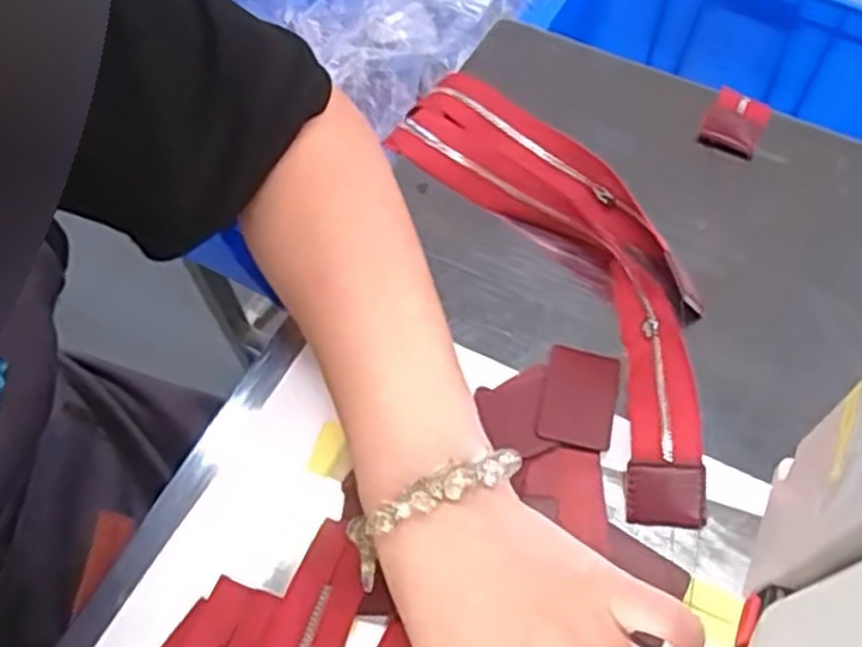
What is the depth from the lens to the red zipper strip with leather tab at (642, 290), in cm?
41.7
